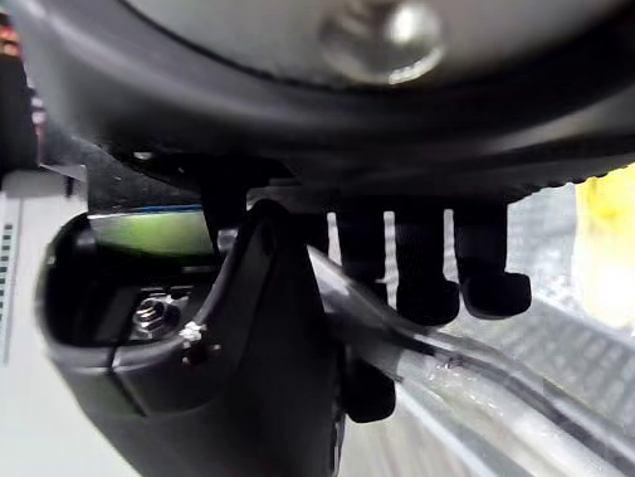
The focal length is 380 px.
Query: Where in the image can you see the handle bar?
Result: [504, 395]
Query: Depth to point [333, 330], please. Measure in cm.
Result: It's about 9.5 cm away.
Query: Depth to point [99, 191], please. Measure in cm.
Result: Estimated at 6.5 cm.
